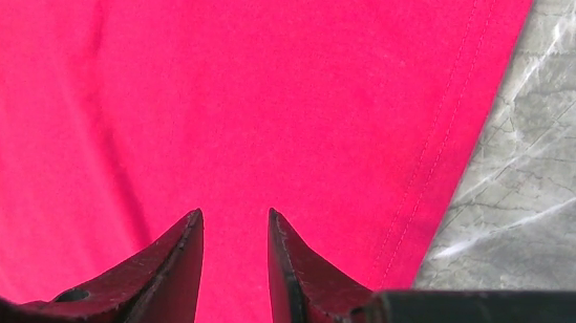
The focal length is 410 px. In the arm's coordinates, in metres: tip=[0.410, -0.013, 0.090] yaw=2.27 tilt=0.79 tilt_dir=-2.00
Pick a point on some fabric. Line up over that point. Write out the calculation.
Fabric: at (157, 69)
Spot straight below the gripper: (297, 181)
Offset right in the image ≈ -0.085 m
Offset up in the image ≈ 0.059 m
Image right, in the arm's axes = (cos(yaw), sin(yaw)) = (cos(2.27), sin(2.27)) = (-0.644, 0.765)
Image up, in the arm's axes = (-sin(yaw), cos(yaw)) = (-0.765, -0.644)
Move = offset right * image right + offset up * image up = -0.085 * (-0.644, 0.765) + 0.059 * (-0.765, -0.644) = (0.010, -0.103) m
Target = tip + move = (0.410, -0.013) + (0.010, -0.103) = (0.420, -0.116) m
Distance to move = sqrt(0.010^2 + (-0.103)^2) = 0.103 m
Lined up to begin with (within 0.02 m)? 0.103 >= 0.02, so no
